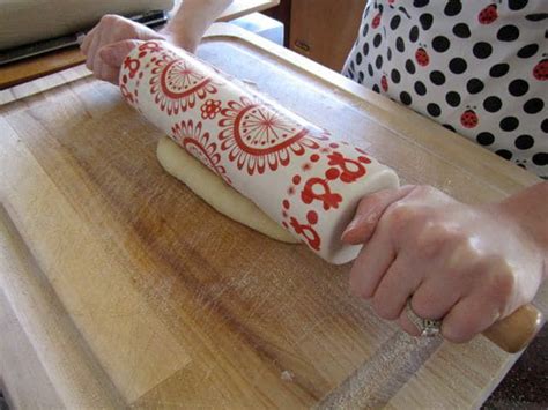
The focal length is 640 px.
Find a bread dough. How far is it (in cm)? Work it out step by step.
Pixel: (216, 191)
Edges: (157, 147), (296, 243)
Size in the image = √((296 − 157)² + (243 − 147)²) = 169 px
Real size ≈ 12.7 cm
Depth = focal length × real size ÷ size in the image = 640 × 12.7 ÷ 169 = 48.1 cm
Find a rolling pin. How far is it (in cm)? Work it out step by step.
Pixel: (272, 158)
Edges: (126, 58), (532, 338)
Size in the image = √((532 − 126)² + (338 − 58)²) = 493 px
Real size ≈ 33.4 cm
Depth = focal length × real size ÷ size in the image = 640 × 33.4 ÷ 493 = 43.4 cm
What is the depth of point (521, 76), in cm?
47.8
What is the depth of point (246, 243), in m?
0.455
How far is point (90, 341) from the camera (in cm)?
39.8
